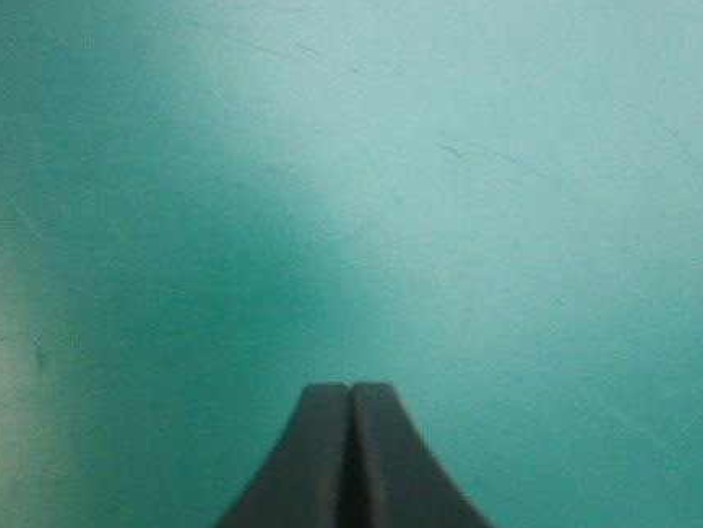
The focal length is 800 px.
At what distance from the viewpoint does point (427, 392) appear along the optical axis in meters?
0.235

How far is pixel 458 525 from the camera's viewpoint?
0.265 feet

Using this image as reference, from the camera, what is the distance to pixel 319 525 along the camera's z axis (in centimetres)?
8.1

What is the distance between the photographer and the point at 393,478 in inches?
3.52

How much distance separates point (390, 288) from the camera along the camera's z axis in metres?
0.230

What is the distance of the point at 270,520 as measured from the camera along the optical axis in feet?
0.266

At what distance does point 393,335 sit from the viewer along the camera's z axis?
0.231 m

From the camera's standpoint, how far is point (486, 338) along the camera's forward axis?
236 mm
